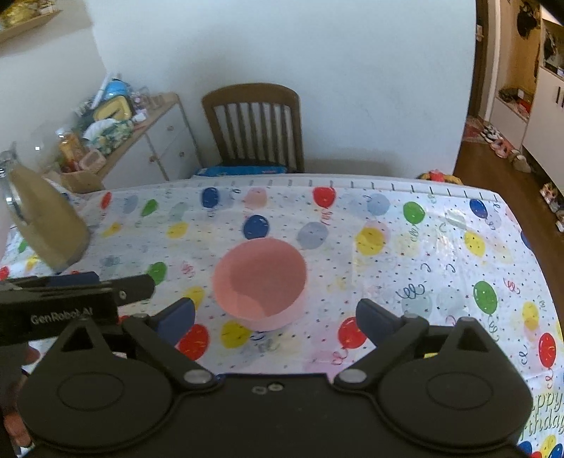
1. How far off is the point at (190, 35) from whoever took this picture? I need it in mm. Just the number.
791
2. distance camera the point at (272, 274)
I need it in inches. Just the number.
13
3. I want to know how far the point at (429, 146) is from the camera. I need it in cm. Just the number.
103
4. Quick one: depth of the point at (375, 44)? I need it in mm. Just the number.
743
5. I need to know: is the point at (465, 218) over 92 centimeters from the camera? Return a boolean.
False
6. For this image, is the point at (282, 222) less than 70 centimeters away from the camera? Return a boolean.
True
